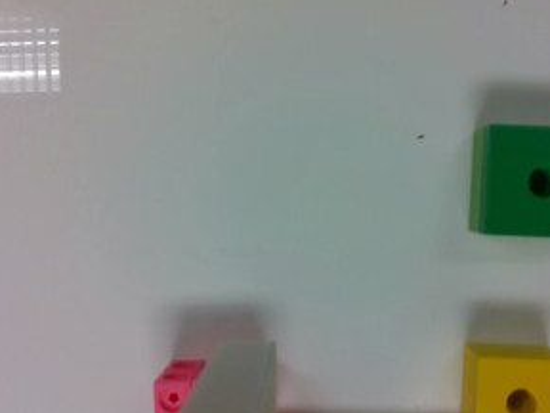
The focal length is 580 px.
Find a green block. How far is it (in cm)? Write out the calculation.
Position in the image: (535, 186)
Endpoints: (533, 236), (539, 127)
Size in pixels = sqrt((539 - 533)^2 + (236 - 127)^2) = 109 px
True size: about 5.8 cm
Depth = focal length * true size / size in pixels = 580 * 5.8 / 109 = 30.9 cm
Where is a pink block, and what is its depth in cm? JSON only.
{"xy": [174, 383], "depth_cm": 30.7}
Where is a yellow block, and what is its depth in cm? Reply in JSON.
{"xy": [514, 385], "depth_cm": 31.6}
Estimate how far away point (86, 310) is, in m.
0.341
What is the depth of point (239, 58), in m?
0.336
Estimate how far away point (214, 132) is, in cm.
33.8
